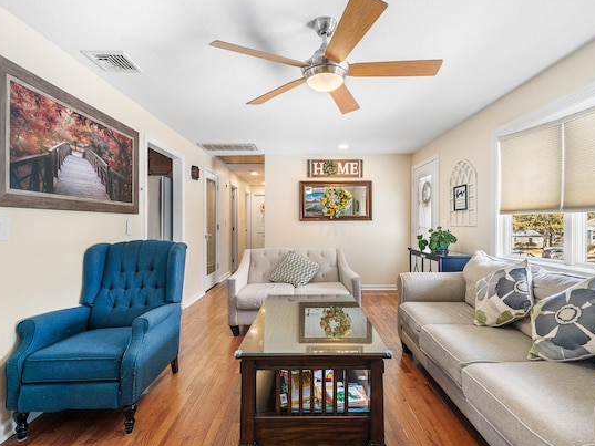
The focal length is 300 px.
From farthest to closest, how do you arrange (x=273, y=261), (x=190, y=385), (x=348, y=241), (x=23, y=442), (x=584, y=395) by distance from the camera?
1. (x=348, y=241)
2. (x=273, y=261)
3. (x=190, y=385)
4. (x=23, y=442)
5. (x=584, y=395)

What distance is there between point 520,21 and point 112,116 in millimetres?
3090

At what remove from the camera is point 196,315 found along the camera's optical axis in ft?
12.5

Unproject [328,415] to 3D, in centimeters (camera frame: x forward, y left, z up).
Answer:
(152, -16, -98)

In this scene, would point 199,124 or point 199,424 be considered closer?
point 199,424

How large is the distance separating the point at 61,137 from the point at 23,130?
0.29 m

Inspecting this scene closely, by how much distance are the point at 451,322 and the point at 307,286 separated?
1564 mm

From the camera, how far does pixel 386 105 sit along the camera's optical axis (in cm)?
302

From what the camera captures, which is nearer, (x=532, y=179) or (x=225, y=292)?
(x=532, y=179)

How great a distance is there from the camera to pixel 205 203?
4960 mm

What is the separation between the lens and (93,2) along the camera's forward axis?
167 centimetres

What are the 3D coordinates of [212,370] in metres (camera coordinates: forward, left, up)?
(2.41, 0.67, -1.16)

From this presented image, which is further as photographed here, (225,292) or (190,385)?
(225,292)

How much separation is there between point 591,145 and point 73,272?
12.0 feet

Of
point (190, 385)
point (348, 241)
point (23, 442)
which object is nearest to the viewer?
point (23, 442)

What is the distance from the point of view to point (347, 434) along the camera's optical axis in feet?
4.91

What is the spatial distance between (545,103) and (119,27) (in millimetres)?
3006

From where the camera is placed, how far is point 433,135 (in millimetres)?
4043

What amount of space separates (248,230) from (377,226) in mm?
4426

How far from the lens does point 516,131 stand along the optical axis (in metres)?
2.58

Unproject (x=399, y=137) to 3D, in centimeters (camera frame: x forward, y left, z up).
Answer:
(416, -143, 119)

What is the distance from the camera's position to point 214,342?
2.95m

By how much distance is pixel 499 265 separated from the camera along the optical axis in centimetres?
231
